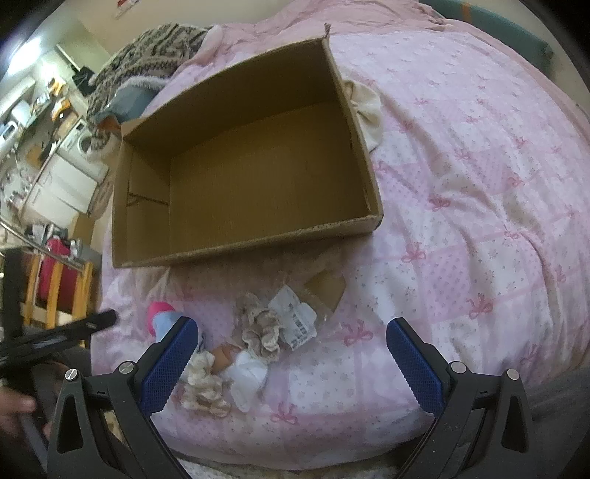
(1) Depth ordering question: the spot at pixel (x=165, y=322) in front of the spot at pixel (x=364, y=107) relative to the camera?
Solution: yep
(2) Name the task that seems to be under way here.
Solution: Packing or unpacking small items
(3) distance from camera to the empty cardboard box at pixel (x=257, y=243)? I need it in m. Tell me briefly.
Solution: 0.155 m or so.
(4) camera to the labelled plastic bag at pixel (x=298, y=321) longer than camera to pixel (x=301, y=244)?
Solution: nope
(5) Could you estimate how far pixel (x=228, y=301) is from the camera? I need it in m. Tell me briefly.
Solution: Its depth is about 0.243 m.
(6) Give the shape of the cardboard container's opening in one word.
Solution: Rectangular
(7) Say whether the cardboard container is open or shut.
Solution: The cardboard container is open.
